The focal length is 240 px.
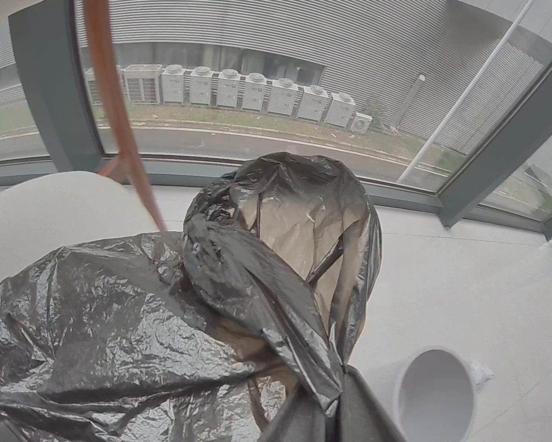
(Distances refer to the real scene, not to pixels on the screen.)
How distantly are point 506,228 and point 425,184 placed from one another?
2.661 ft

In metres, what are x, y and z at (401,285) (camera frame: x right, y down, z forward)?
(0.429, 0.219, 0.719)

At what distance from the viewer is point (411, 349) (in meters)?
0.594

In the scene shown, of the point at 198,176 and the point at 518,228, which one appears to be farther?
the point at 518,228

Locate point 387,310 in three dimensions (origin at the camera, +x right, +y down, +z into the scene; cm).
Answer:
(34.8, 28.3, 65.8)

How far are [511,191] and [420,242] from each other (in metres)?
0.721

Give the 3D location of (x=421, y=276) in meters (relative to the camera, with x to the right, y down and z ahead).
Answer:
(0.530, 0.203, 0.749)

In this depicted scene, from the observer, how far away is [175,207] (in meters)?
0.753

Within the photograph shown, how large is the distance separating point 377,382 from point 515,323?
2.718 ft

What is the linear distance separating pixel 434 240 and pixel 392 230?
22.2 centimetres

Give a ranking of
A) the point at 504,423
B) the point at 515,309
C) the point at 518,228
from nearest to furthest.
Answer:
the point at 504,423
the point at 515,309
the point at 518,228

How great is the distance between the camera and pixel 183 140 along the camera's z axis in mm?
793

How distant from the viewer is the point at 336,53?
23.24 inches

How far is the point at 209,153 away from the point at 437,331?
3.276ft

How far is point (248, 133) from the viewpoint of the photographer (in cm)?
80.9

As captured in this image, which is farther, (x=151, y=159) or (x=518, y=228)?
(x=518, y=228)

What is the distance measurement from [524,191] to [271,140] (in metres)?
1.382

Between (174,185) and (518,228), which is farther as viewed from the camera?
(518,228)

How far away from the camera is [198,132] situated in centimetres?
79.7

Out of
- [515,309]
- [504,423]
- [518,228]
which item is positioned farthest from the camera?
[518,228]

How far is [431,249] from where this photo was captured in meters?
0.833

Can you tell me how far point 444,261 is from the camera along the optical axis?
80.7cm

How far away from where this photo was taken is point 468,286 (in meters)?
0.755
